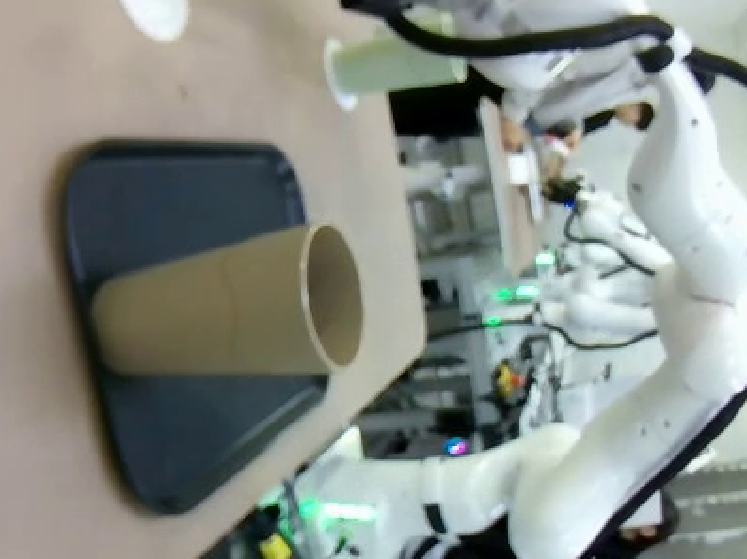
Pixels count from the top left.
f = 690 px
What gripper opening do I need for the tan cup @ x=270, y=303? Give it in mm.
71mm
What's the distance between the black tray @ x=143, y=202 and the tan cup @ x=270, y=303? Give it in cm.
18cm
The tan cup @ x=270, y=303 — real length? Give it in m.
0.17m
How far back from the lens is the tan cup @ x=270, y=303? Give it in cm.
35cm
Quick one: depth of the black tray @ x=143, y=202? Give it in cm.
48cm
